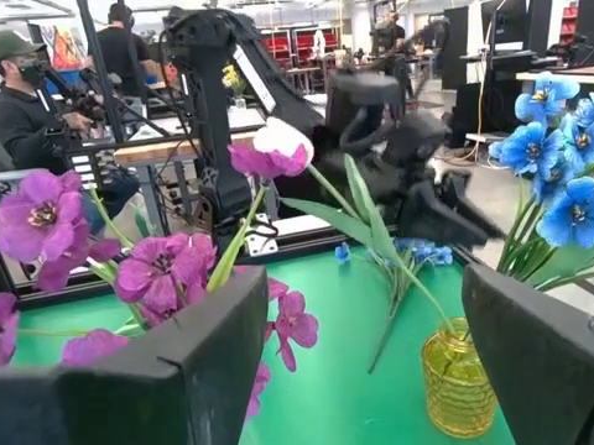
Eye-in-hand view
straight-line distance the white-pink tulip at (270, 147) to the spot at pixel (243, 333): 9.3 centimetres.
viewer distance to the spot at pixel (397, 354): 46.3 centimetres.
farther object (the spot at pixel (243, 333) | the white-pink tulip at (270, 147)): The white-pink tulip at (270, 147).
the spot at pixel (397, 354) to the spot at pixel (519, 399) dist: 41.0 centimetres.
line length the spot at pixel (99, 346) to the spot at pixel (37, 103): 230.9 centimetres.
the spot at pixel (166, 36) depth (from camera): 55.4 centimetres.
